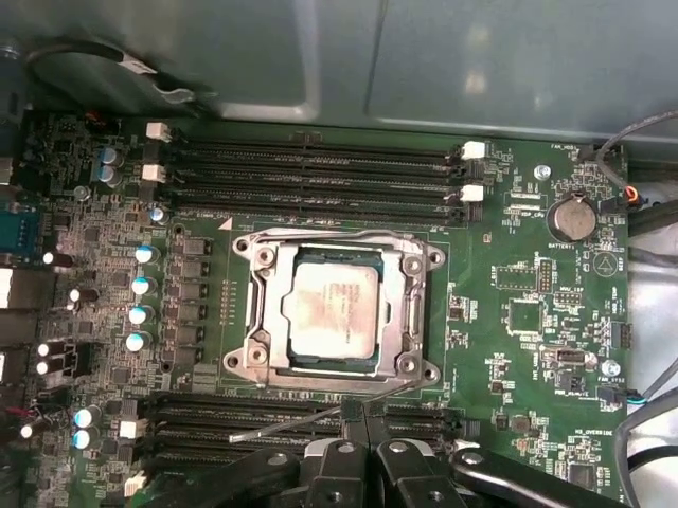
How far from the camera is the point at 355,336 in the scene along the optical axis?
194 millimetres

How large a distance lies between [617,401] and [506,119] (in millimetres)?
143

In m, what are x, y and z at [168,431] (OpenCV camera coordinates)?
(-0.078, 0.080, 0.193)

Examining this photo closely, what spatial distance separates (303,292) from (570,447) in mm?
147

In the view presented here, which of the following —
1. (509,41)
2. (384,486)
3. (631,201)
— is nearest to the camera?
(384,486)

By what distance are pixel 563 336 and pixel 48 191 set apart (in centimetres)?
26.3

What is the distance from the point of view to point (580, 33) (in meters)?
0.131

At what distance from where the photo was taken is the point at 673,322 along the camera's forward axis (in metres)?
0.217

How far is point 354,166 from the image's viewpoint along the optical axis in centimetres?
20.6

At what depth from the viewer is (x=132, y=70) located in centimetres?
17.1

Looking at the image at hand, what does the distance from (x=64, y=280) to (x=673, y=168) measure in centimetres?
31.9

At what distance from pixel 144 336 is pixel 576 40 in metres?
0.208

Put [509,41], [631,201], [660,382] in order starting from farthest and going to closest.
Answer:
[631,201], [660,382], [509,41]

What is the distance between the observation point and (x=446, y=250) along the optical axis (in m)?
0.206

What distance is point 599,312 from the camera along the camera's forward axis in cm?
20.4

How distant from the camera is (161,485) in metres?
0.187

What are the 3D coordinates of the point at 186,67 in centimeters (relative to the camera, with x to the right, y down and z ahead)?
(-6.2, -8.0, 17.3)

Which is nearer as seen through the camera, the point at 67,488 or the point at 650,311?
the point at 67,488

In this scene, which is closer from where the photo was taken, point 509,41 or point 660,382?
point 509,41

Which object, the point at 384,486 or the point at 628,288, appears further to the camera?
the point at 628,288

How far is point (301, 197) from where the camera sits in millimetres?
206

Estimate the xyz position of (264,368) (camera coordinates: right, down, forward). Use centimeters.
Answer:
(-3.4, 5.2, 19.8)
